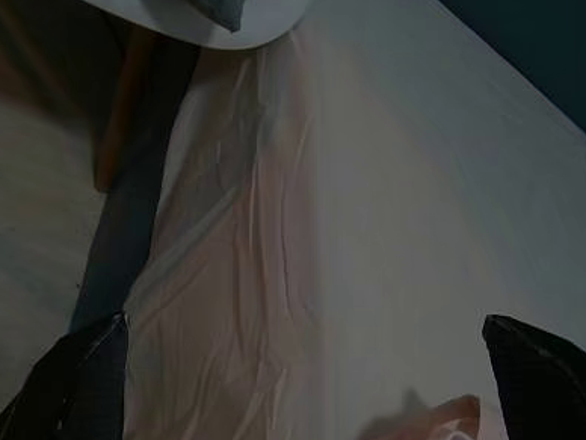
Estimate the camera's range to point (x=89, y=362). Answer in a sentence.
That's 3.5 inches.
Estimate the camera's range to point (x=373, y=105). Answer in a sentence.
That's 25.9 inches.
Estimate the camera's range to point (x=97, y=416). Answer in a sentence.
That's 3.5 inches.
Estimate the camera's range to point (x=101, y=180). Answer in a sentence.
That's 35.2 inches.
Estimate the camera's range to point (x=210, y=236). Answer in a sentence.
That's 22.0 inches.
